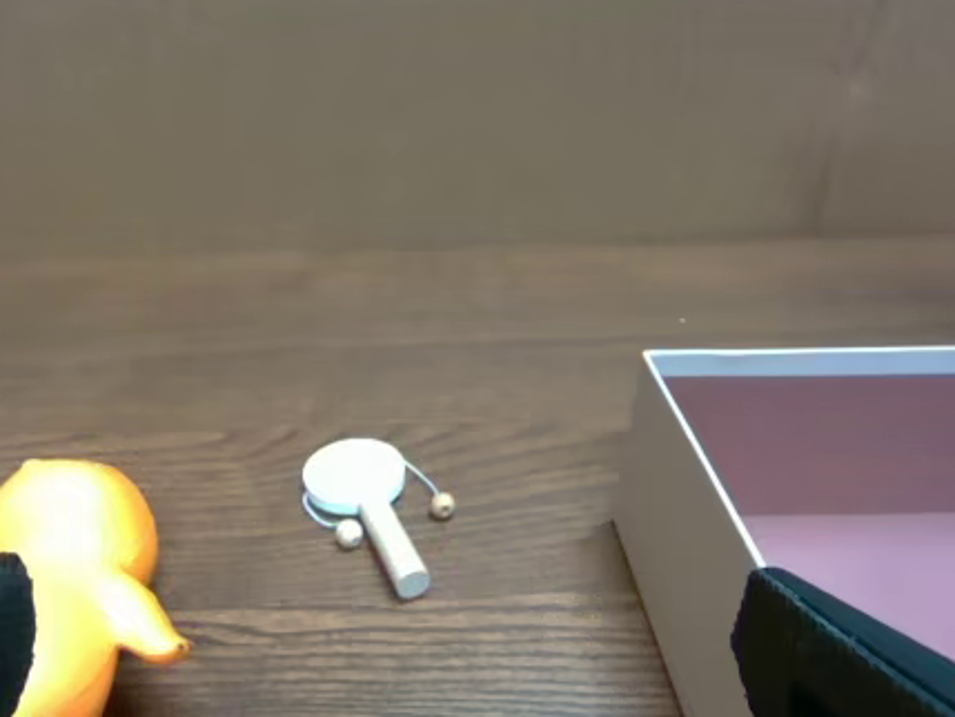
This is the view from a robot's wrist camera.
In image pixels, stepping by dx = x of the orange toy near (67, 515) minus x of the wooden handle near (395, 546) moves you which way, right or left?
left

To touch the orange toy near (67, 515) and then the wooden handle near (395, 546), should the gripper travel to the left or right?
right

